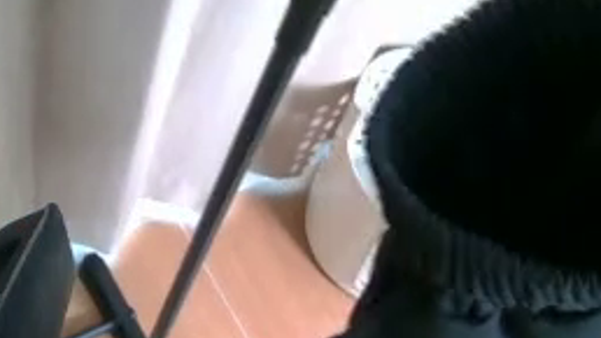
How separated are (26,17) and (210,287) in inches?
25.76

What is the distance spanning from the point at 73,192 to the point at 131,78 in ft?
0.93

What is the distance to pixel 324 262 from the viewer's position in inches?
54.78

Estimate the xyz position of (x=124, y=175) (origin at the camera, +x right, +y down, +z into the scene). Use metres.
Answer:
(-0.247, 0.012, 1.070)

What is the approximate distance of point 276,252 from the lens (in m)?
1.41

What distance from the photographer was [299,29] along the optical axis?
583mm

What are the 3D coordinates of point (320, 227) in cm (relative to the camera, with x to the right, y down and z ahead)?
(3.4, 10.7, 137.5)

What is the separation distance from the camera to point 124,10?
816 millimetres

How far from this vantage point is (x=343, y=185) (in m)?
1.25

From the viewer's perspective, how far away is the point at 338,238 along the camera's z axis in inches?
52.02

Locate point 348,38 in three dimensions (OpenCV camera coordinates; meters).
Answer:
(0.069, -0.191, 1.167)

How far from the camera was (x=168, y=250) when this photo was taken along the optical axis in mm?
1350

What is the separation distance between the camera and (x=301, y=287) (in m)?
1.39

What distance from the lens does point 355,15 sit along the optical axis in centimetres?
112.8
